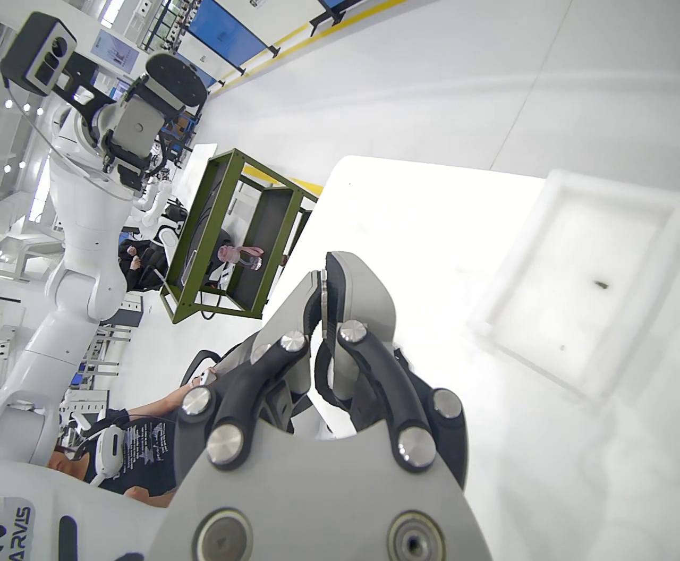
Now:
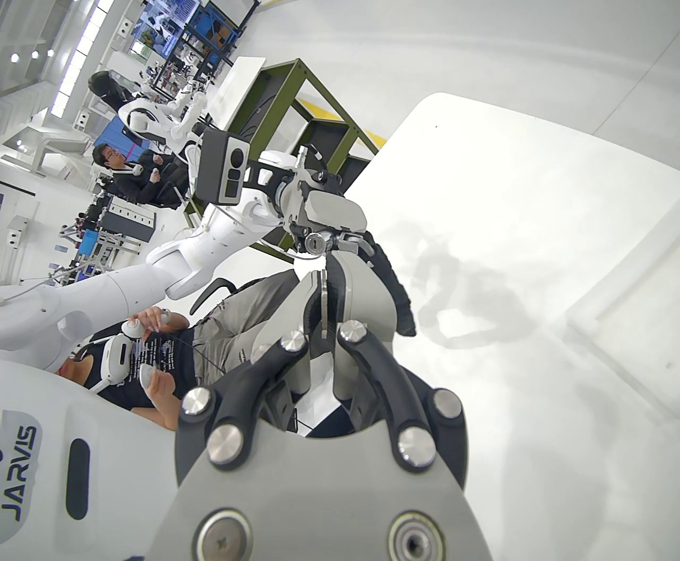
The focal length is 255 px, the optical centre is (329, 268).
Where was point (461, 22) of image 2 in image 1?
[377, 79]
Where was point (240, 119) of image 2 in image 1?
[199, 202]
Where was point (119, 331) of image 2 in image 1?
[110, 423]
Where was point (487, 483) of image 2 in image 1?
hidden
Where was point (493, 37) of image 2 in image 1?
[405, 86]
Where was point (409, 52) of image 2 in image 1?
[340, 112]
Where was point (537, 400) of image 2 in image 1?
[468, 405]
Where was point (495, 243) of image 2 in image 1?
[410, 273]
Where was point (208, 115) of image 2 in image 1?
[177, 199]
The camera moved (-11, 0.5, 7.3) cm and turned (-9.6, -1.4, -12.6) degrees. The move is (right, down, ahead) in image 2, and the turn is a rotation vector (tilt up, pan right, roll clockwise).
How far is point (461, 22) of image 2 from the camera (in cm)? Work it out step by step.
In image 1: (377, 79)
Lens distortion: too large to triangulate
Estimated depth: about 137.5 cm
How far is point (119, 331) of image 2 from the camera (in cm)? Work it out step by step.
In image 1: (110, 423)
Lens distortion: too large to triangulate
Estimated depth: about 89.3 cm
